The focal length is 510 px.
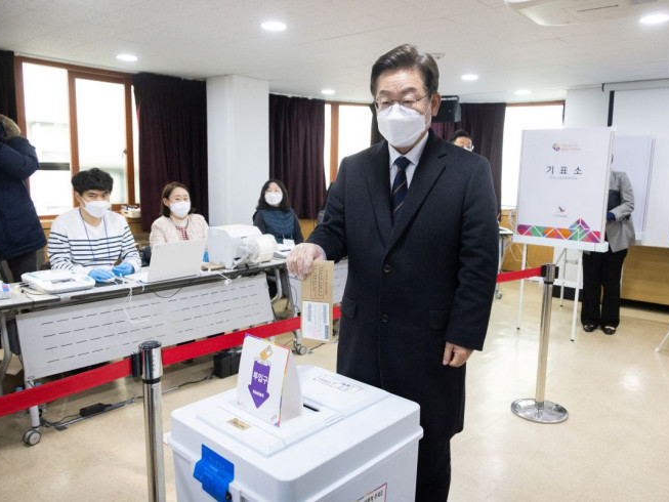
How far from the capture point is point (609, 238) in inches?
177

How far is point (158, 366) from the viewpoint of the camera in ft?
4.43

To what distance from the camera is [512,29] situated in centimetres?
358

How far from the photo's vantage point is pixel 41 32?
4062 millimetres

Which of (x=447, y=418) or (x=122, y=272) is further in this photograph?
(x=122, y=272)

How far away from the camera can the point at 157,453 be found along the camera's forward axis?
1382 mm

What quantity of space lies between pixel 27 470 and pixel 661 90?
20.3ft

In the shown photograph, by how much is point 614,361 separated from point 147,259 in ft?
11.9

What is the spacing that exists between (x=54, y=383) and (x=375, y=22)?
10.1ft

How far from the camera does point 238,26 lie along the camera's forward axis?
12.3 ft

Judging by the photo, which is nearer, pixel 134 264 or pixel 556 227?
pixel 134 264

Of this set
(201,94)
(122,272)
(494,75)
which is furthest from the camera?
(201,94)

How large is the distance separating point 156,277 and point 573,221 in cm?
287

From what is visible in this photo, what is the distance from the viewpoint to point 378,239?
4.57ft

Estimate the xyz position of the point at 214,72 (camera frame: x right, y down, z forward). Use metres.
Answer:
(-1.30, -1.94, 5.62)

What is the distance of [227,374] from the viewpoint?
3464mm

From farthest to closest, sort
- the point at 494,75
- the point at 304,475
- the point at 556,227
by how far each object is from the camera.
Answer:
the point at 494,75, the point at 556,227, the point at 304,475

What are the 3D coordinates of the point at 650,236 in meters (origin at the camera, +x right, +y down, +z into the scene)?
(3.23, -0.15, 5.18)

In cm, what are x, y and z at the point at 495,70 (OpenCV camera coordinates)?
(159, -179, 504)

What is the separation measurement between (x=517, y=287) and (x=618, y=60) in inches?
115

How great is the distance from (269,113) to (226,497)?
659cm

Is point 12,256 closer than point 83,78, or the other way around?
point 12,256

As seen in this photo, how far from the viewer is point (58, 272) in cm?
283
